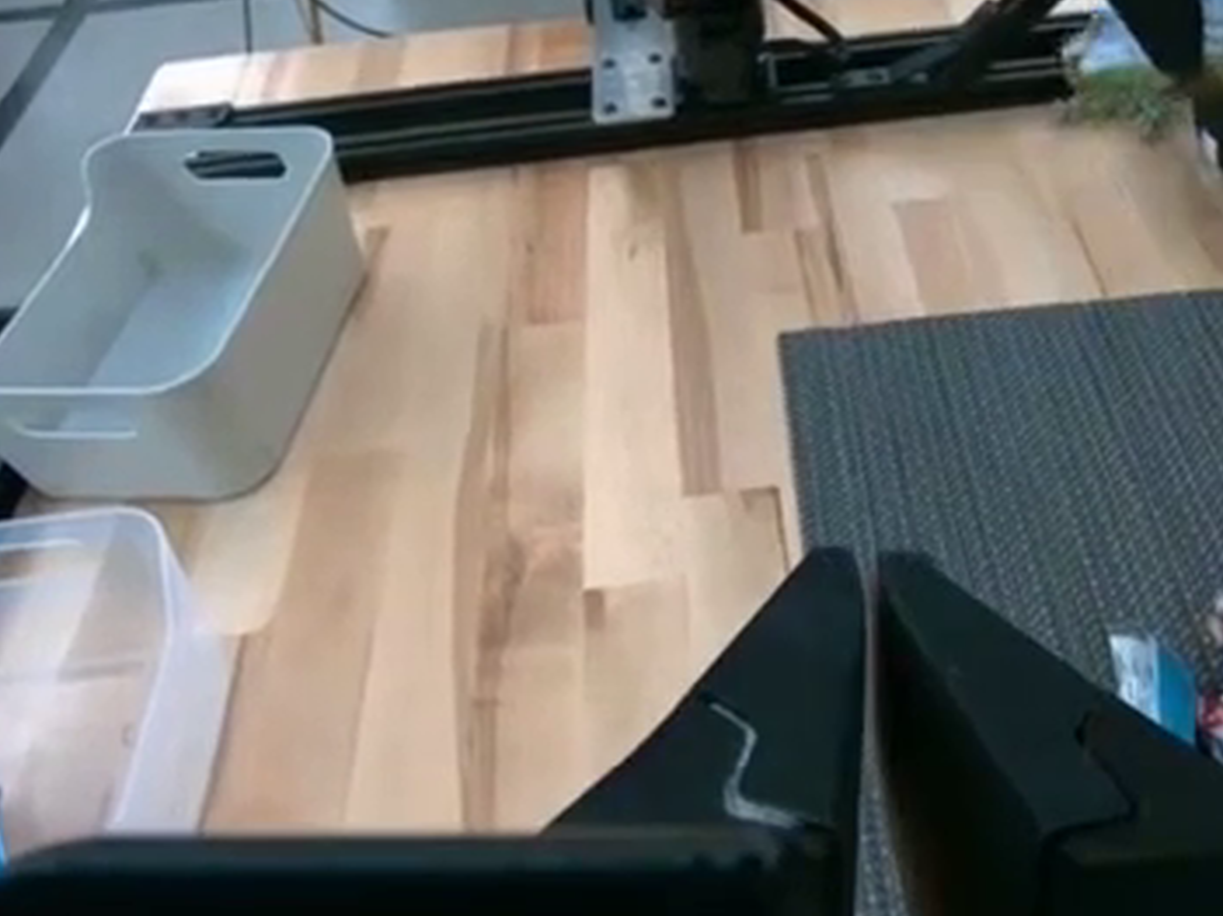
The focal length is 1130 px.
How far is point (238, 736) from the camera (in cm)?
44.0
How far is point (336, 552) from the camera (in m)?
0.499
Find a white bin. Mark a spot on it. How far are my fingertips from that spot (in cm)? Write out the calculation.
Where the fingertips would meet: pixel (863, 598), depth ≈ 11.0 cm
White bin: pixel (134, 395), depth ≈ 46.6 cm
Ahead = object depth - fingertip depth = 46.6 - 11.0 = 35.6 cm
Right of the fingertips ≈ -26.9 cm
Down from the fingertips ≈ -2.1 cm
Total distance = sqrt(ahead^2 + right^2 + down^2) = sqrt(35.6^2 + (-26.9)^2 + (-2.1)^2) = 44.7 cm
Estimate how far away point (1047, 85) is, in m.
0.698
